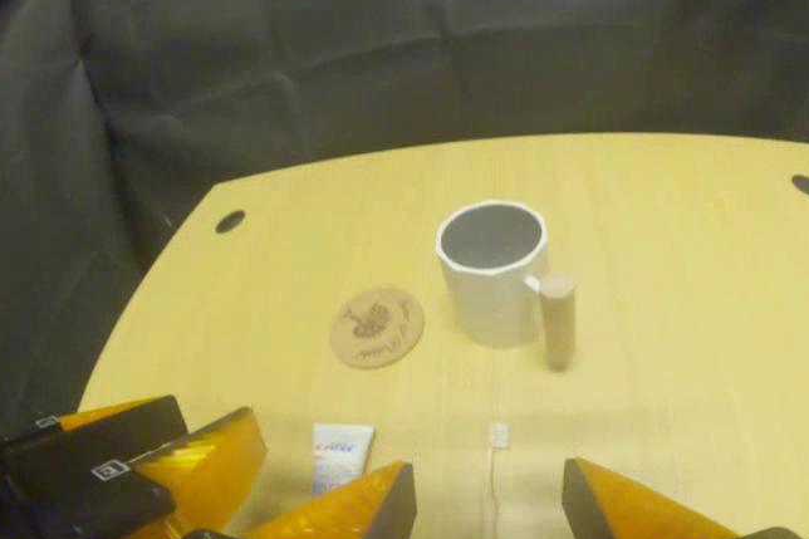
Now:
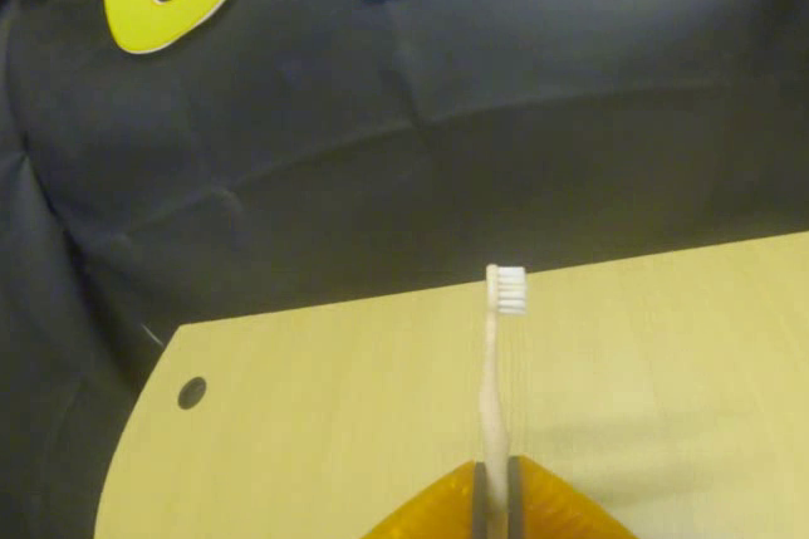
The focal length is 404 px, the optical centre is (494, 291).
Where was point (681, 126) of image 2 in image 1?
[625, 53]
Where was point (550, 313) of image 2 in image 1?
[524, 167]
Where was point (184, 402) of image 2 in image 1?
[221, 229]
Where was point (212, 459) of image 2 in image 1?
[247, 260]
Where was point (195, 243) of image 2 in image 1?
[245, 118]
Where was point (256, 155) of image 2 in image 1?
[318, 49]
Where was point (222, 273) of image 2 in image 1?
[263, 143]
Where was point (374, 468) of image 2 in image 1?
[387, 243]
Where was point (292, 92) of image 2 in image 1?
[356, 8]
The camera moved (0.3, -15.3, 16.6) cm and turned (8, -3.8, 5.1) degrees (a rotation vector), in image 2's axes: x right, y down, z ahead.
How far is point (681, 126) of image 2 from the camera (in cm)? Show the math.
Match in image 1: (625, 53)
Lens distortion: too large to triangulate
Depth by eye ≈ 34.4 cm
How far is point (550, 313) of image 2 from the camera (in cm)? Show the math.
Match in image 1: (524, 167)
Lens distortion: too large to triangulate
Depth by eye ≈ 39.1 cm
